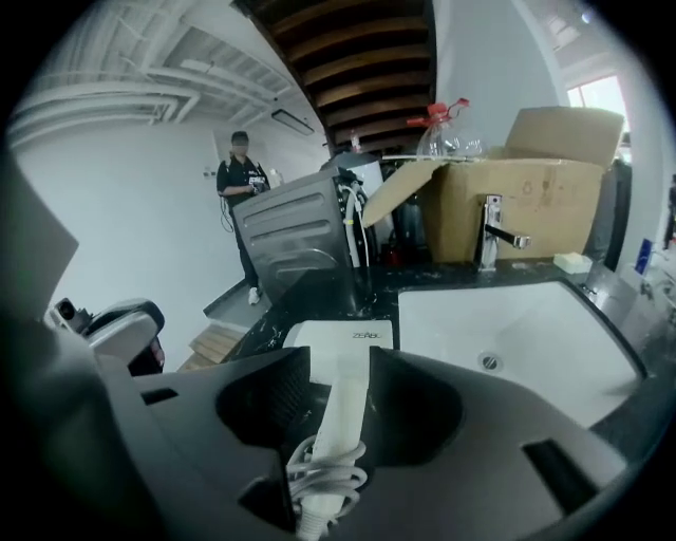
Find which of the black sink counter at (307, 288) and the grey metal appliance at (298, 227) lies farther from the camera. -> The grey metal appliance is the more distant one.
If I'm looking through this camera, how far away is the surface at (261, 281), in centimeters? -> That's 79 centimeters.
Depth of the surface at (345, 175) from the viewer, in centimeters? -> 53 centimeters, roughly.
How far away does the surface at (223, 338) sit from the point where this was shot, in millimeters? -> It's 1257 millimeters away.
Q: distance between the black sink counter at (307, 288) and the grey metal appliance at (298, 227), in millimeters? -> About 283 millimeters, straight-line.
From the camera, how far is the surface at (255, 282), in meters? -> Estimated at 1.66 meters.
